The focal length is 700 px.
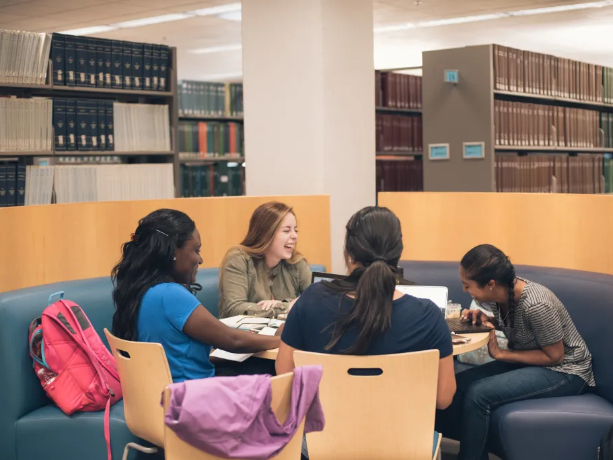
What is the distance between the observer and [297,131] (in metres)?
4.14

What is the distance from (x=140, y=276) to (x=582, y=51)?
9.44 metres

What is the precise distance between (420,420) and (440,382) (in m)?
0.14

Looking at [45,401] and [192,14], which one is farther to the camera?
[192,14]

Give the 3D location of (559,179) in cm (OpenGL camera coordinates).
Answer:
(231, 46, -632)

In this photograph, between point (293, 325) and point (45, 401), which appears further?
point (45, 401)

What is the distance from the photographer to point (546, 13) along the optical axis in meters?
7.54

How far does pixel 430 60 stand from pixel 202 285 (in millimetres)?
3162

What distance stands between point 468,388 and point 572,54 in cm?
894

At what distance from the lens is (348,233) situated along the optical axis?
6.86 feet

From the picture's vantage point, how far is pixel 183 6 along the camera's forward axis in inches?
285

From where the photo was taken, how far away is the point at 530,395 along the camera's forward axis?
2739 millimetres

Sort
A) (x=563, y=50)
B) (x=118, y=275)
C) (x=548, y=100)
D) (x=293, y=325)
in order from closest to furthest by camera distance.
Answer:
(x=293, y=325) → (x=118, y=275) → (x=548, y=100) → (x=563, y=50)

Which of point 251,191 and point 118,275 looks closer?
point 118,275

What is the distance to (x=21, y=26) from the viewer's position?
26.3 feet

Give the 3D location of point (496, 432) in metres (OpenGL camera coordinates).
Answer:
(0.75, -0.79, -2.72)

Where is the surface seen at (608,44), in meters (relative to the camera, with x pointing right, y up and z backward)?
(4.14, 2.55, -9.49)

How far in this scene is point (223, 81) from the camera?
46.7ft

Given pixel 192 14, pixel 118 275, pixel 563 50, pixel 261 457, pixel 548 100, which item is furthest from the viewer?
pixel 563 50

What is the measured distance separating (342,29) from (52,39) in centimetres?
202

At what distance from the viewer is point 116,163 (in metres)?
5.44

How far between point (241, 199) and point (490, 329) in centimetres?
156

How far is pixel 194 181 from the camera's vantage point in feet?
23.3
